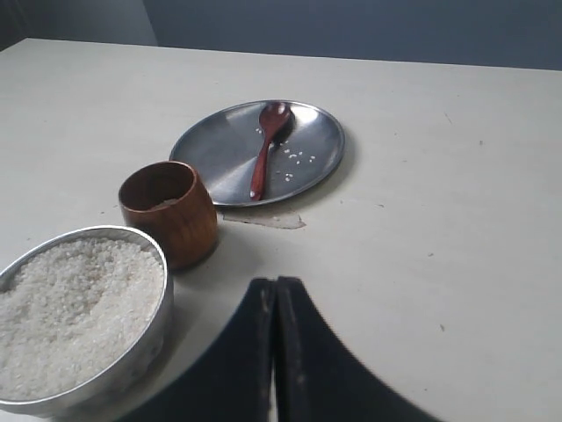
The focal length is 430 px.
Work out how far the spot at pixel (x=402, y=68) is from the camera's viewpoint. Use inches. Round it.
Depth: 24 in.
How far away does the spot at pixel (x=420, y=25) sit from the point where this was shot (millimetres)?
About 797 mm from the camera.
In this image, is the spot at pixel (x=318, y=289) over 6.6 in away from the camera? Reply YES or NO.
YES
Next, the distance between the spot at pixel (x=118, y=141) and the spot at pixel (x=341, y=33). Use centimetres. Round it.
Roughly 51 cm in a straight line.
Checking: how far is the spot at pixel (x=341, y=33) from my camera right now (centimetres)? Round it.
About 87 cm from the camera.
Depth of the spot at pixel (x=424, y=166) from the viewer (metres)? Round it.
It's about 0.44 m away.
